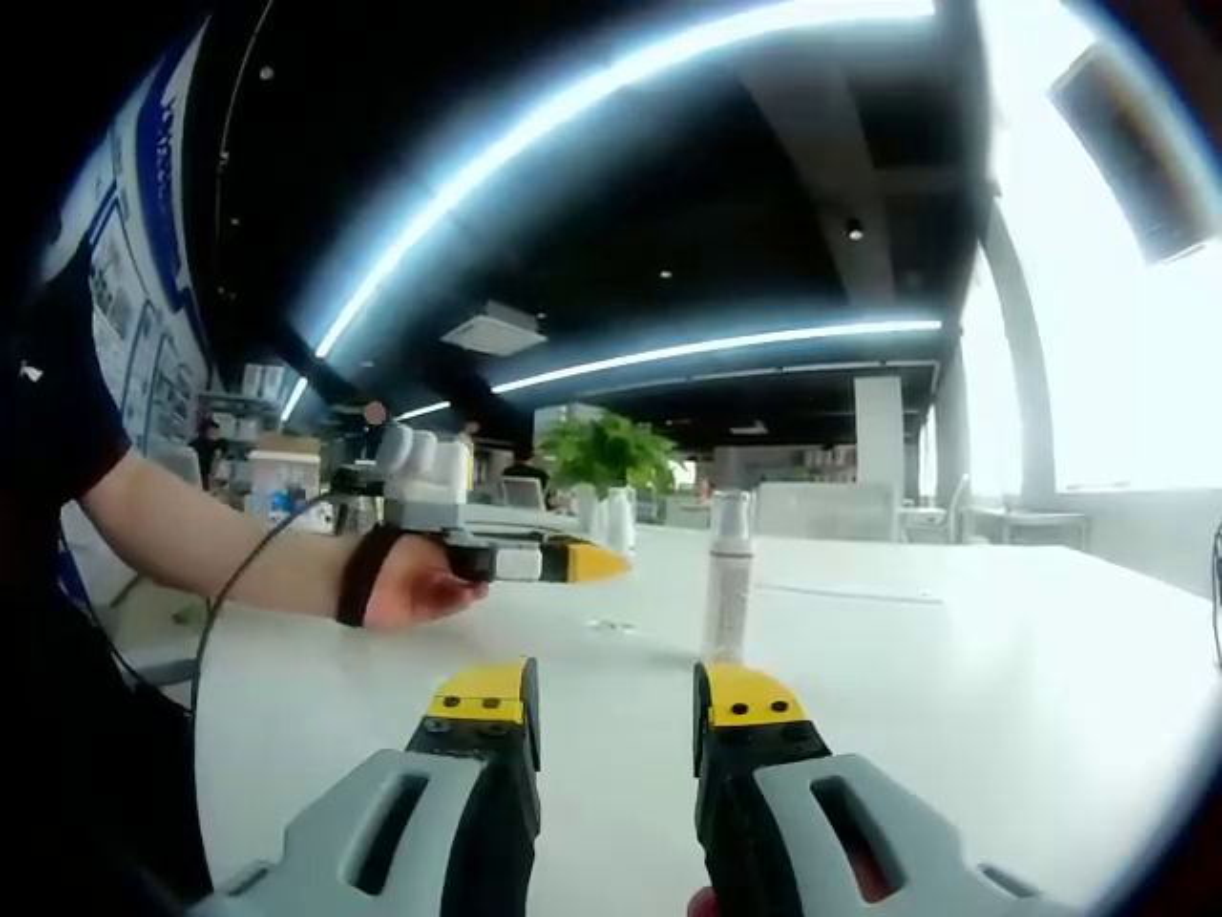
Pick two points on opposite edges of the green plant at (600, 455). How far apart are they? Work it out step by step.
True size: about 29.8 cm
Opposite edges: (553, 459), (673, 449)
Size in pixels = sqrt((673 - 553)^2 + (459 - 449)^2) = 120 px
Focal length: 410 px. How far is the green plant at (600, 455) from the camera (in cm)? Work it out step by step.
Distance from the camera = focal length * true size / size in pixels = 410 * 29.8 / 120 = 101.8 cm
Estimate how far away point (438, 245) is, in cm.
265.2
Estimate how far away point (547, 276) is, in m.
3.183
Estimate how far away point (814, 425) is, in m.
5.229
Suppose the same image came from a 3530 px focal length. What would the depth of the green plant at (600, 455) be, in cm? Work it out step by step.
Distance from the camera = focal length * true size / size in pixels = 3530 * 29.8 / 120 = 876.6 cm
